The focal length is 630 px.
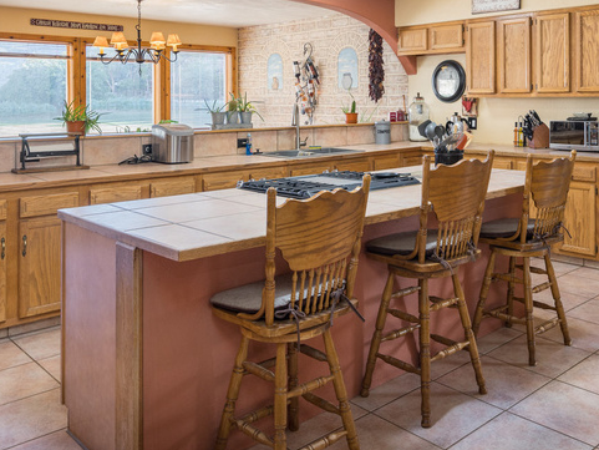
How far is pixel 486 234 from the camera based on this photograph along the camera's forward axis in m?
3.19

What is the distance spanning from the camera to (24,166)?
4.36 meters

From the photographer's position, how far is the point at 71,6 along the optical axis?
7905 millimetres

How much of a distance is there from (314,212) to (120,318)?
0.79m

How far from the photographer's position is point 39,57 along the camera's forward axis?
8.31 m

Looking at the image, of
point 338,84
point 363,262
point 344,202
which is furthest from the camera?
point 338,84

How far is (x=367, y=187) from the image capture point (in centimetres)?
218

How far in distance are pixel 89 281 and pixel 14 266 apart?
1.57 m

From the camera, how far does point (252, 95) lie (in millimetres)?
9519

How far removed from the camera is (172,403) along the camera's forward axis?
2.41 metres

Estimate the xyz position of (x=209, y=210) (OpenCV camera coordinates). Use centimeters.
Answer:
(-36, -7, 274)

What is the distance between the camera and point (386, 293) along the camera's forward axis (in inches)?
111

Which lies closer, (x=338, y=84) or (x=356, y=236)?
(x=356, y=236)

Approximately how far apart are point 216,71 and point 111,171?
5.70 meters

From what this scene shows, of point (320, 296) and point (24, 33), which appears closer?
point (320, 296)

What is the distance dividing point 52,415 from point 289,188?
139 cm

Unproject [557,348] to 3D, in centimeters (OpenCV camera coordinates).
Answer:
(141, 67, 336)

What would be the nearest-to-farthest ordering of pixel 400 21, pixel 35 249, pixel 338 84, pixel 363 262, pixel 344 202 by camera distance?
pixel 344 202, pixel 363 262, pixel 35 249, pixel 400 21, pixel 338 84

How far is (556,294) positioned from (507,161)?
7.13ft

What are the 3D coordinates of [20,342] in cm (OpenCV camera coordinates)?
(-154, 63, 399)

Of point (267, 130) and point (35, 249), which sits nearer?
point (35, 249)

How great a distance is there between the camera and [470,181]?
2645 millimetres

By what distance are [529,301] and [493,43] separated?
3229mm
